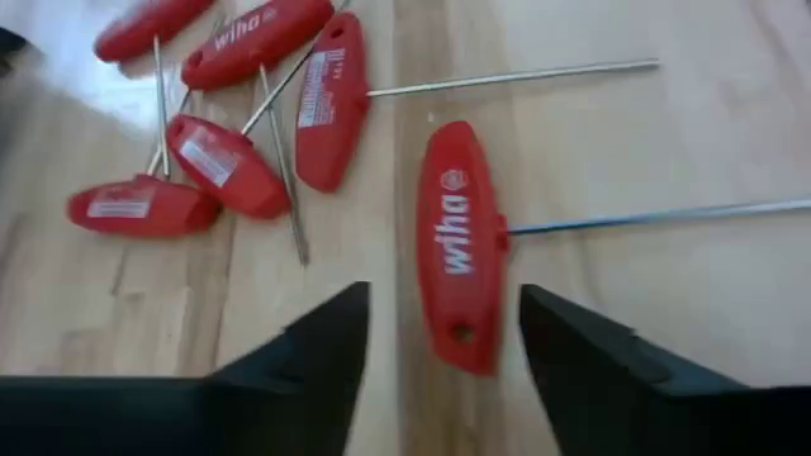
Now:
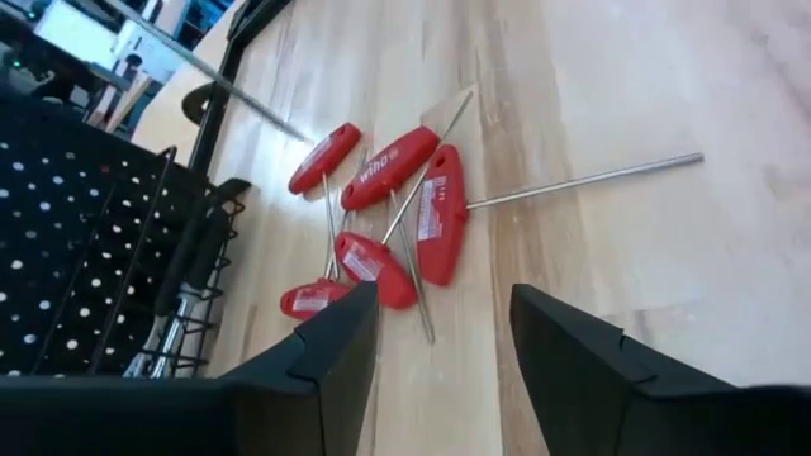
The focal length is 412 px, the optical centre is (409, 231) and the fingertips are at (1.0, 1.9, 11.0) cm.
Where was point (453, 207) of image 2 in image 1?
[350, 90]
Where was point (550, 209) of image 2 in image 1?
[476, 106]
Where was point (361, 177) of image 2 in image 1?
[217, 43]
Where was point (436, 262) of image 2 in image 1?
[321, 160]
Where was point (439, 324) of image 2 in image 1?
[317, 241]
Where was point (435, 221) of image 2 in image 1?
[324, 104]
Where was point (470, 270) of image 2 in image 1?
[366, 174]
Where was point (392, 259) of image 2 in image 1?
[255, 153]
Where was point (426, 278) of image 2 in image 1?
[304, 179]
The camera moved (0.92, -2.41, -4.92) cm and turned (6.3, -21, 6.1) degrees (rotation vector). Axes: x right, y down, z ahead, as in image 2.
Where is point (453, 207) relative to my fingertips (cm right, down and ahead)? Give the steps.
In image 1: (350, 90)
Lens distortion: small
Corrected for the turn = (350, 90) rotated by (-6.3, 21, -6.1) degrees = (490, 137)
Disparity in y = 137 - 207 = -70 px
Pixels from centre = 137 - 231 = -94 px
Depth = (focal length * move down - pixels from centre * move ahead) / disparity = (412 * (-2.41) - (-94) * (-4.92)) / (-70) = (-992.92 - 462.48) / (-70) = -1455.4 / (-70) = 20.8 cm
Right of the camera = (x - centre x) * depth / focal length = (453 - 409) * 20.8 / 412 = 2.2 cm
Down from the camera = (y - centre y) * depth / focal length = (207 - 231) * 20.8 / 412 = -1.2 cm
Offset = (right, down, depth) - fingertips = (2.2, -1.2, 20.8) - (1.0, 1.9, 11.0) = (1.2, -3.1, 9.8) cm
Between the fingers? no
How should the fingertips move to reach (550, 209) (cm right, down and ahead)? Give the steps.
In image 1: (476, 106)
Lens distortion: small
Corrected for the turn = (476, 106) rotated by (-6.3, 21, -6.1) degrees = (630, 126)
Disparity in y = 126 - 209 = -83 px
Pixels from centre = 126 - 231 = -105 px
Depth = (focal length * move down - pixels from centre * move ahead) / disparity = (412 * (-2.41) - (-105) * (-4.92)) / (-83) = (-992.92 - 516.6) / (-83) = -1509.52 / (-83) = 18.2 cm
Right of the camera = (x - centre x) * depth / focal length = (550 - 409) * 18.2 / 412 = 6.2 cm
Down from the camera = (y - centre y) * depth / focal length = (209 - 231) * 18.2 / 412 = -1.0 cm
Offset = (right, down, depth) - fingertips = (6.2, -1.0, 18.2) - (1.0, 1.9, 11.0) = (5.2, -2.9, 7.2) cm
Between the fingers? no
